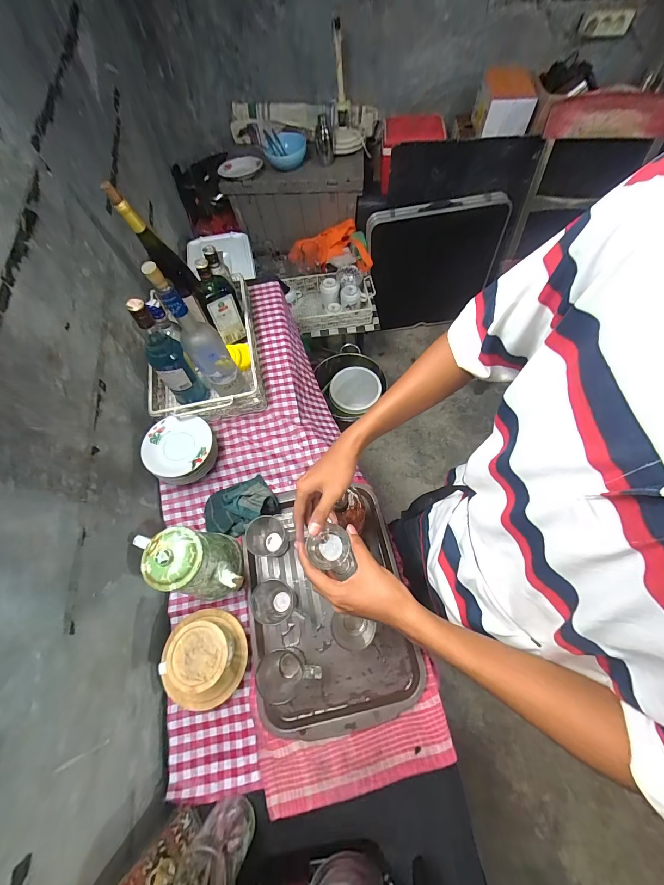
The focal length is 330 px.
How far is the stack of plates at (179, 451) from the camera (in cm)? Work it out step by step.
Edge pixels: (140, 450), (218, 450)
Physical span ≈ 17.9 cm
Span in pixels = 218 - 140 = 78 px
Distance = focal length * physical span / span in pixels = 330 * 17.9 / 78 = 75.7 cm
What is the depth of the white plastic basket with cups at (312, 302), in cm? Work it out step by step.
Edge pixels: (290, 307), (376, 307)
Physical span ≈ 37.0 cm
Span in pixels = 376 - 290 = 86 px
Distance = focal length * physical span / span in pixels = 330 * 37.0 / 86 = 142.0 cm
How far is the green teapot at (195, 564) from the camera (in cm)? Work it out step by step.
Edge pixels: (132, 543), (243, 564)
Physical span ≈ 20.7 cm
Span in pixels = sqrt((243 - 132)^2 + (564 - 543)^2) = 113 px
Distance = focal length * physical span / span in pixels = 330 * 20.7 / 113 = 60.5 cm
